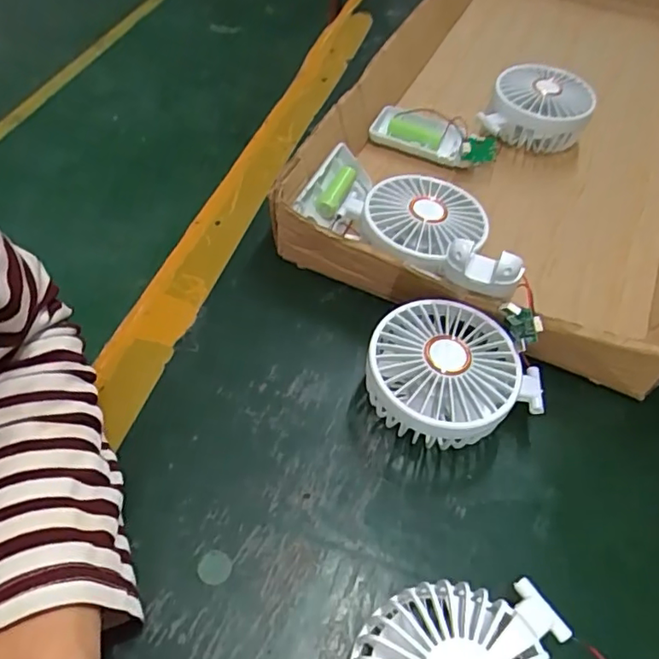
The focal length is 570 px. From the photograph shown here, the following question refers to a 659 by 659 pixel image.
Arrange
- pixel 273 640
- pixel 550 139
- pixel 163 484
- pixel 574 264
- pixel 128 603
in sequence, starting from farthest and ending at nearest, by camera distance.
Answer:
1. pixel 550 139
2. pixel 574 264
3. pixel 163 484
4. pixel 273 640
5. pixel 128 603

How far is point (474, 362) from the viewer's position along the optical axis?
0.328 m

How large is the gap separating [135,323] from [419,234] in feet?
0.652

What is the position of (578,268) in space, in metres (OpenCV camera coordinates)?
(0.191, -0.047, 0.441)

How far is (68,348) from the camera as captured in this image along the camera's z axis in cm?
29.9

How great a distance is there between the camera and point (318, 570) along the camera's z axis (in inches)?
11.60

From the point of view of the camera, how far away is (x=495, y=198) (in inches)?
18.80

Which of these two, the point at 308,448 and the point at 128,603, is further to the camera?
the point at 308,448

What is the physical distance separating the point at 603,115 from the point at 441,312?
340 millimetres

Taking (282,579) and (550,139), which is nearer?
(282,579)

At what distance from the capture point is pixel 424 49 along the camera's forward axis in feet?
1.854

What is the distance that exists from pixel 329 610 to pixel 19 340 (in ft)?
0.647

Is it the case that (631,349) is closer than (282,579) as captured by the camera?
No

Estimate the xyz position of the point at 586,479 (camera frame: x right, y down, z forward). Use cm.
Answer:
(15.1, 8.8, 33.5)

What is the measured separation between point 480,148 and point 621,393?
23.0 cm

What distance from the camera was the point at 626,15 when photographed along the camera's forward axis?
0.650 m

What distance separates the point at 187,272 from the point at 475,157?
0.853 feet

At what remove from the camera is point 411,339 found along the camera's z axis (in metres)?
0.333

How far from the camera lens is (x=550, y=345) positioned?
0.350m

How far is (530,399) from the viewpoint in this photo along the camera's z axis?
33.6cm

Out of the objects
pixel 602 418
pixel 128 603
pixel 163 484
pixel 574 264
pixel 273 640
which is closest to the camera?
pixel 128 603

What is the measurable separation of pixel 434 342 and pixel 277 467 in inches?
4.51

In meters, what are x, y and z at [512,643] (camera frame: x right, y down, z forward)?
(0.077, 0.131, 0.239)
